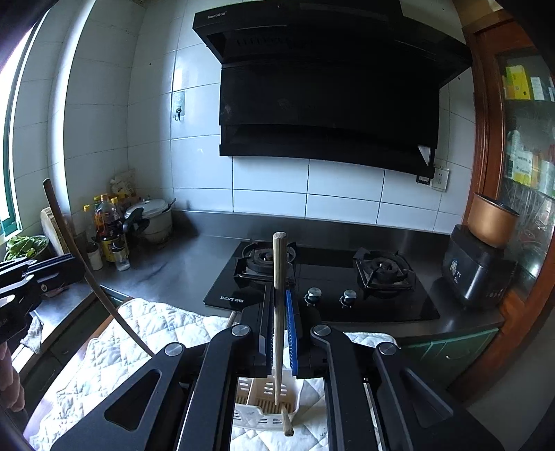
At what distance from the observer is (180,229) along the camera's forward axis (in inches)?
39.76

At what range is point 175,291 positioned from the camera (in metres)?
0.617

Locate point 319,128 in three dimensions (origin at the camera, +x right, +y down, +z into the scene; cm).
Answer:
(16.2, -40.3, 71.5)

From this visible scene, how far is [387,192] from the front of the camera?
82.8cm

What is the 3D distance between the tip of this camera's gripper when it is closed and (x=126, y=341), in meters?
0.497

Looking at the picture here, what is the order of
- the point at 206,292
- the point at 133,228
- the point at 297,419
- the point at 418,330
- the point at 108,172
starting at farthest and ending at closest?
1. the point at 108,172
2. the point at 133,228
3. the point at 206,292
4. the point at 418,330
5. the point at 297,419

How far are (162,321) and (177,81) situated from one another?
1.013 m

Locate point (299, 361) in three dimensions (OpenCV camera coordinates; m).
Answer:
(0.008, 0.046, 0.068)

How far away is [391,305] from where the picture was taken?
0.577m

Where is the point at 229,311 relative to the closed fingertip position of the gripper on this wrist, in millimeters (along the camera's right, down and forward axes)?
(-132, 173, 428)

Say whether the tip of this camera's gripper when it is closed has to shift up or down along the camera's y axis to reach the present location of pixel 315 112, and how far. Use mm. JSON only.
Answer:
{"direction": "up", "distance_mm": 482}

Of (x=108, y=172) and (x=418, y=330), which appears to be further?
(x=108, y=172)

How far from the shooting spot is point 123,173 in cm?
88.9

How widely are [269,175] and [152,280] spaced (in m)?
0.622

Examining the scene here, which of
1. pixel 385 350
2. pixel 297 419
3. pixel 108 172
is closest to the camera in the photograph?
pixel 385 350

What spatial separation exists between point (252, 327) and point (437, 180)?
3.421 ft

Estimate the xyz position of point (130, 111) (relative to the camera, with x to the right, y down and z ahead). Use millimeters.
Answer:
(-797, -680, 818)

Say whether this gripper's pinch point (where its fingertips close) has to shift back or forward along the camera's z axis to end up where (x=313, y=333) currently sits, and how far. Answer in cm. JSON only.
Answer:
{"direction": "back", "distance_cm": 5.1}

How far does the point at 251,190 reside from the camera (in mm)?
922

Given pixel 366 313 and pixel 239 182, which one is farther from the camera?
pixel 239 182

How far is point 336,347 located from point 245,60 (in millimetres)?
896

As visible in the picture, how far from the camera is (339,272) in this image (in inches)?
29.65

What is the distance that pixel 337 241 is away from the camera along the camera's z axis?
0.924 m

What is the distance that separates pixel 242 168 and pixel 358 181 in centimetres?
49.7

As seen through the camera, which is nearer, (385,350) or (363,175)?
(385,350)

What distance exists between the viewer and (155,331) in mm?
432

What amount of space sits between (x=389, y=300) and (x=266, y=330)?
25.86 inches
